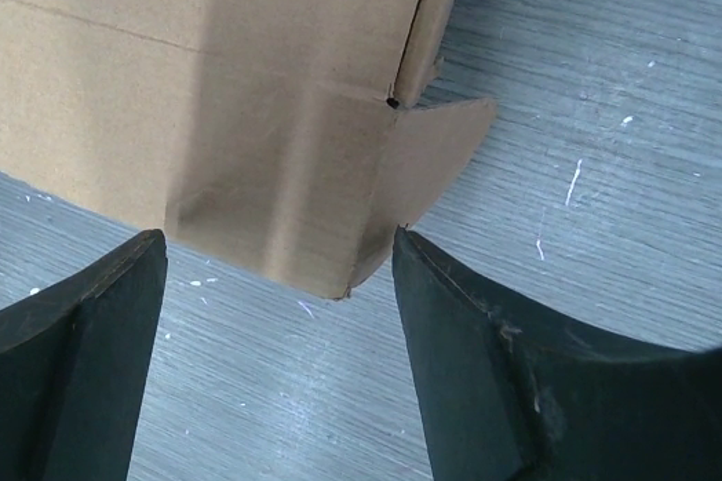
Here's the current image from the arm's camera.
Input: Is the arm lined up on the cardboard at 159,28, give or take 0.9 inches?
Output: no
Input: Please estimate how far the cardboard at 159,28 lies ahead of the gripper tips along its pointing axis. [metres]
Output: 0.028 metres
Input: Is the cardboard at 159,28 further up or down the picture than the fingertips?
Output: up
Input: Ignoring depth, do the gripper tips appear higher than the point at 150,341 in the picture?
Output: yes
